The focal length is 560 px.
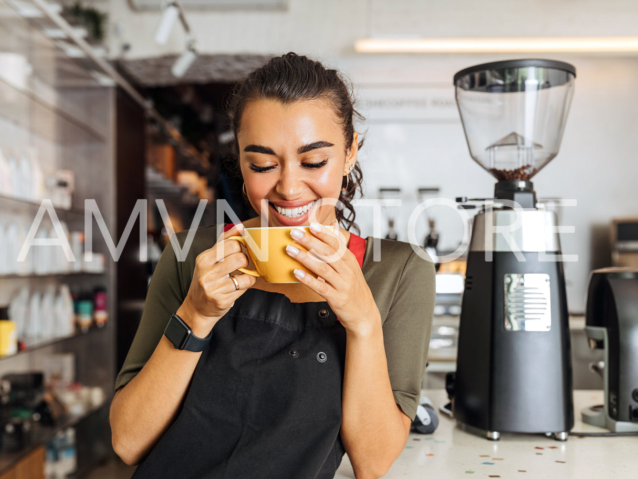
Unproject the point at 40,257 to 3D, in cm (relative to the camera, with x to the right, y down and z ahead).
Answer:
(-139, 9, 275)

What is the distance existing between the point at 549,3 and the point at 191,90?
3520 mm

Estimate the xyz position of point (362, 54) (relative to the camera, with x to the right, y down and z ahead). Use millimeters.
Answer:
(294, -1243, 3756)

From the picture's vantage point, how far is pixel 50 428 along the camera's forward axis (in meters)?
2.69

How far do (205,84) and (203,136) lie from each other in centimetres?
66

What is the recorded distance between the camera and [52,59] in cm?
293

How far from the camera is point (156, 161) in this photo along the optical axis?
4.73 metres

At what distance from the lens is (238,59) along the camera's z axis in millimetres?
3712

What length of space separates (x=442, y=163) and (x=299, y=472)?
3.30 meters

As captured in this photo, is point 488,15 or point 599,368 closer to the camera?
point 599,368

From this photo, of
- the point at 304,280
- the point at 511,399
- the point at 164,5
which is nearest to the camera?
the point at 304,280

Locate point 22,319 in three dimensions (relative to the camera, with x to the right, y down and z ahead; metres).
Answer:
(-1.39, 0.37, 2.58)

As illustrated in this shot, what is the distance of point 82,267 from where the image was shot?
3288mm

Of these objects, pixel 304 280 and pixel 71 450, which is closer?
pixel 304 280

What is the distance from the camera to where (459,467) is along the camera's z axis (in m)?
0.95

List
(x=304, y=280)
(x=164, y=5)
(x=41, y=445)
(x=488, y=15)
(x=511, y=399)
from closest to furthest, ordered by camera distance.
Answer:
(x=304, y=280), (x=511, y=399), (x=41, y=445), (x=164, y=5), (x=488, y=15)

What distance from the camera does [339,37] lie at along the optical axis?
368 cm

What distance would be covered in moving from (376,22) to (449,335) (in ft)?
6.73

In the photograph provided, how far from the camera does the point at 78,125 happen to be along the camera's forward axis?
3.30 metres

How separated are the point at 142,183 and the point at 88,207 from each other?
31.1 inches

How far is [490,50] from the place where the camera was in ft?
11.7

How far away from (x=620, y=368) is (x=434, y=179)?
2.83 m
